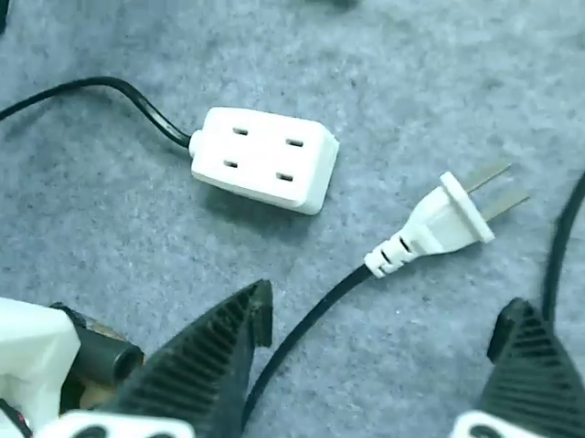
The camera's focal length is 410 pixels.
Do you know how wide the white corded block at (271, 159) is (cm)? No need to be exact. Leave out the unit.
3
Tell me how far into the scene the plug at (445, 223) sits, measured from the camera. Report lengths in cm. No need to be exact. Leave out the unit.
13
